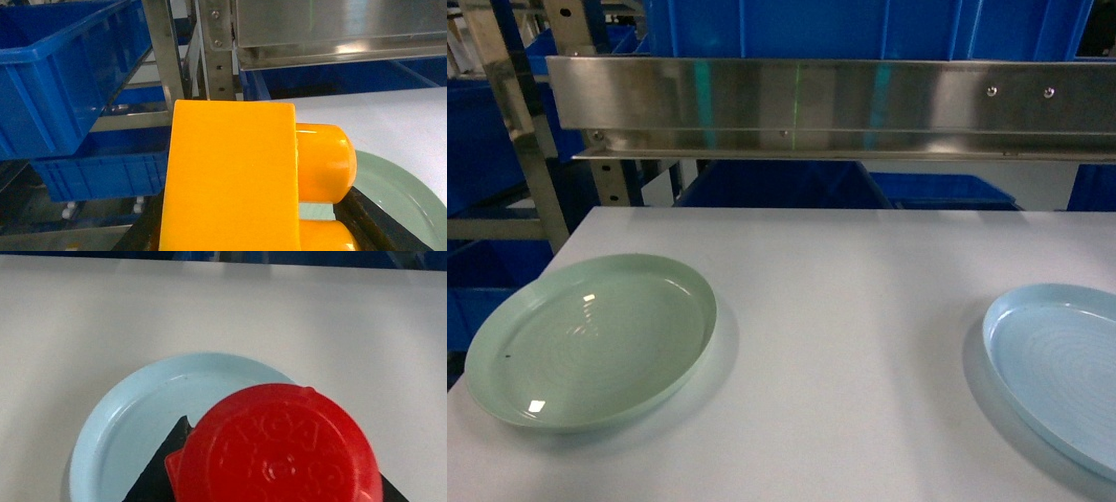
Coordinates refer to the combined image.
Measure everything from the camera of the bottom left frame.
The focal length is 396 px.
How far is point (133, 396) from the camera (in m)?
0.315
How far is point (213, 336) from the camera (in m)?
0.387
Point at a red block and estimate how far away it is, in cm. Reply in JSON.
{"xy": [280, 481], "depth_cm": 6.1}
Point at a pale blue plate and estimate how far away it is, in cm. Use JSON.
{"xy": [135, 432], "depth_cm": 29.8}
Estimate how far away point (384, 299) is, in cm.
43.9
